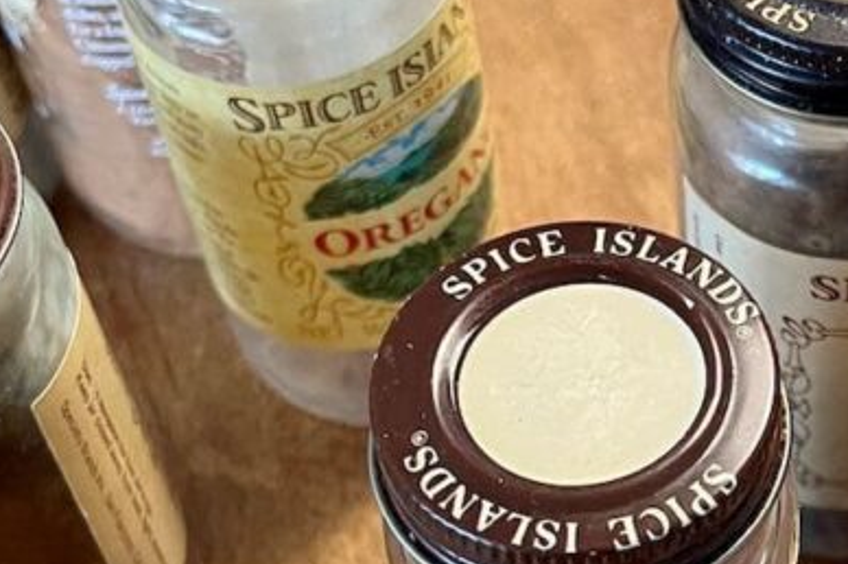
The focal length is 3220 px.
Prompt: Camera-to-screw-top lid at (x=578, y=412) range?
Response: Around 36.4 centimetres.

